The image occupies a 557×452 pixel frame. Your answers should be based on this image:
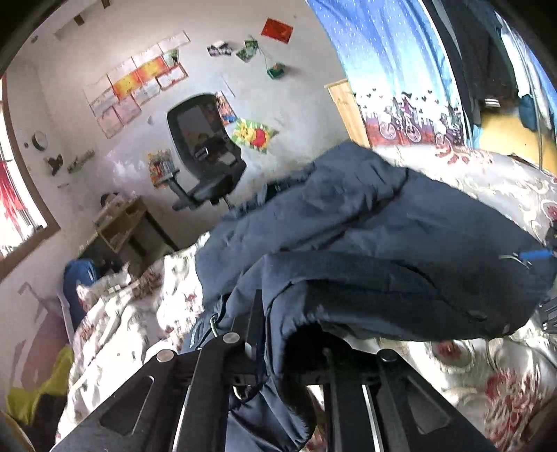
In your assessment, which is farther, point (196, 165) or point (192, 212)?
point (192, 212)

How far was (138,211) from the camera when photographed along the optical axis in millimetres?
1469

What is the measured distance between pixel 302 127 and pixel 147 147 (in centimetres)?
159.7

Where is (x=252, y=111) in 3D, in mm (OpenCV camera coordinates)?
(-231, -1300, 1843)

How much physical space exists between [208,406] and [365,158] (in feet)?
1.704

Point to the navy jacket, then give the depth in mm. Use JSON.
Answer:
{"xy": [366, 243], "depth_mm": 301}

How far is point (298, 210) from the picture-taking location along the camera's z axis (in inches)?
14.38

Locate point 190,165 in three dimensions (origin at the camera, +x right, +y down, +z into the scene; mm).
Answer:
(-457, -414, 1041)

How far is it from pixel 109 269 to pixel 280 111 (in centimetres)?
205.6

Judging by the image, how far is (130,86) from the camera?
1264 millimetres

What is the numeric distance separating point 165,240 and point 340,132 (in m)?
2.315

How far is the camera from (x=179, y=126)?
0.926 m

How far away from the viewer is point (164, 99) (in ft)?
4.849

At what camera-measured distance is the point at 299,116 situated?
2.028 metres

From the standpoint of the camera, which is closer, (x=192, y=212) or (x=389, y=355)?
(x=389, y=355)

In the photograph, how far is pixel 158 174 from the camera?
172.6 centimetres

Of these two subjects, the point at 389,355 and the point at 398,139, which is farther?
the point at 398,139

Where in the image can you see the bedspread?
(494, 181)

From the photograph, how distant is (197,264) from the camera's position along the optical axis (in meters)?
0.446
